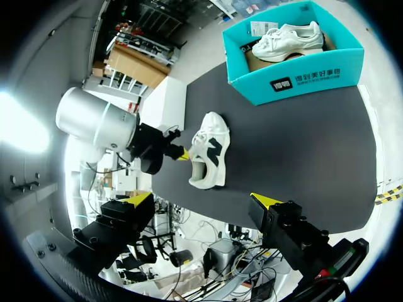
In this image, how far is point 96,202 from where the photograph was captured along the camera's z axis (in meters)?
1.303

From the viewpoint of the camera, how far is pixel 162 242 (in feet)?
6.529

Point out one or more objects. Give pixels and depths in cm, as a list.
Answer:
- shoe (208, 151): 44.2 cm

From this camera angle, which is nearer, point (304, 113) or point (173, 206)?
point (304, 113)

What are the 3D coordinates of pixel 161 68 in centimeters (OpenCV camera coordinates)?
(-105.0, -206.1, 285.9)

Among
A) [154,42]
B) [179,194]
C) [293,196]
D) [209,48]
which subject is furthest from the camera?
[154,42]

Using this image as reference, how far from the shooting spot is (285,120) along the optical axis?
0.336 meters

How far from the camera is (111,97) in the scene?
12.722ft

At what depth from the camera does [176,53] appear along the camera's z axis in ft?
9.213

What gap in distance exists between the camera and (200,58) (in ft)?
6.935

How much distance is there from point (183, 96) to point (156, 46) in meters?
3.181

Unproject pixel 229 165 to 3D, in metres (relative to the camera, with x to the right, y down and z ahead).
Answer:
(0.096, 0.059, 0.467)

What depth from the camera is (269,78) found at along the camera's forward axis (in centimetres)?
26.4

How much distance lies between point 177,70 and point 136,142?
3078mm

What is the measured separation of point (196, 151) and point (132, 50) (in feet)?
11.232

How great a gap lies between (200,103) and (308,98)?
0.485m

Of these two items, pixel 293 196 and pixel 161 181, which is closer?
pixel 293 196

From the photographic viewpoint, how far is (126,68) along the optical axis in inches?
103.84
